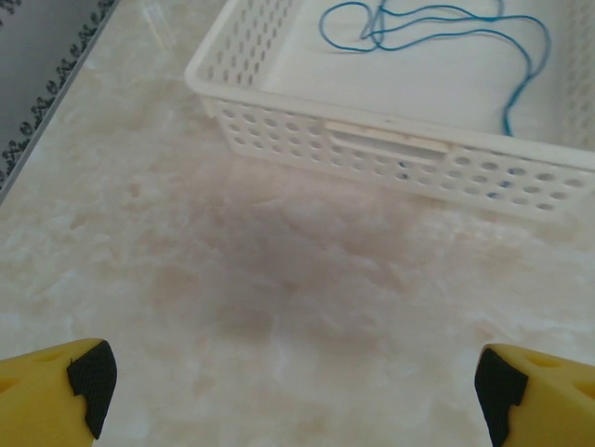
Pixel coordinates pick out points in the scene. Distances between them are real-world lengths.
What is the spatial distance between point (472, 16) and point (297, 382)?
1.149 feet

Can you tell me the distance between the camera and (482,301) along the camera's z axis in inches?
8.92

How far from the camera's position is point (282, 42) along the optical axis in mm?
336

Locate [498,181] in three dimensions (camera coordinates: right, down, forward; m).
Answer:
(0.120, -0.026, 0.211)

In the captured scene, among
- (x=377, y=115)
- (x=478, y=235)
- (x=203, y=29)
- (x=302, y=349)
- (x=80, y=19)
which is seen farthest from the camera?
(x=80, y=19)

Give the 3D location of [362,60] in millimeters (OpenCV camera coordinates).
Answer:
(63, -147, 323)

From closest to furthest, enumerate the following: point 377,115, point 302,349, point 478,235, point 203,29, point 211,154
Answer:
point 377,115
point 302,349
point 478,235
point 211,154
point 203,29

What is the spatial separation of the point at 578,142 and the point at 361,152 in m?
0.14

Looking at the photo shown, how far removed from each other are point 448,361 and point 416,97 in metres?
0.20

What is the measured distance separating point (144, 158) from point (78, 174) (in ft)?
0.18

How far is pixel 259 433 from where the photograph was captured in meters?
0.21

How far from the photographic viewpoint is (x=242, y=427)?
0.682 ft

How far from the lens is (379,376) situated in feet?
0.70

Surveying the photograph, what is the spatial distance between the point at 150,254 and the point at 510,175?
0.24 m

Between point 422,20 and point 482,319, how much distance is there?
27.5cm

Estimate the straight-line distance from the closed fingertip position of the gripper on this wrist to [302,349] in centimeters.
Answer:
13.6

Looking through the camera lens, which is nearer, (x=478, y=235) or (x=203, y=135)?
(x=478, y=235)

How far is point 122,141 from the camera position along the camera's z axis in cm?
31.1

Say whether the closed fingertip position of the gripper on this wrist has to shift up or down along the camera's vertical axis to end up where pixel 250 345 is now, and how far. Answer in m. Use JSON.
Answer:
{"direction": "down", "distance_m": 0.039}

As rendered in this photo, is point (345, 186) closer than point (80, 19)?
Yes

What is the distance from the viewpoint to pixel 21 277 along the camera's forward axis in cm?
26.3

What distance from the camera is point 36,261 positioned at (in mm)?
267

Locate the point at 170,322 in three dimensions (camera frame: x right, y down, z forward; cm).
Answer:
(-7.9, 6.3, 23.8)

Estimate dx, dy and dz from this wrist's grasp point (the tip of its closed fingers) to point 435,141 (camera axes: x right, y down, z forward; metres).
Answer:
(0.074, -0.079, 0.096)

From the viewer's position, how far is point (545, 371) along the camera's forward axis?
7.5 centimetres

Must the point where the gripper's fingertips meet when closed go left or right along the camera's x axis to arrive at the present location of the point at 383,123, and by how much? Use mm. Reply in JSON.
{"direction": "right", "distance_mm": 48}

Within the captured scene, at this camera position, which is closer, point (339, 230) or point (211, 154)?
point (339, 230)
